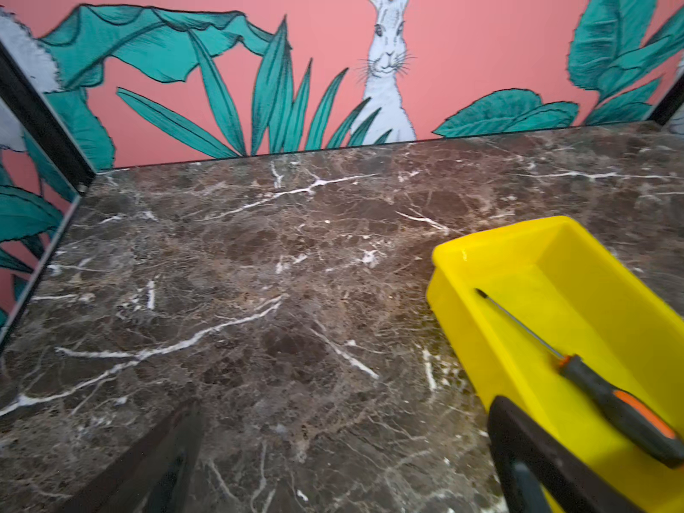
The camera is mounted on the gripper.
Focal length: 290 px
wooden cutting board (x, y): No wooden cutting board in this image
can see the bin: Yes
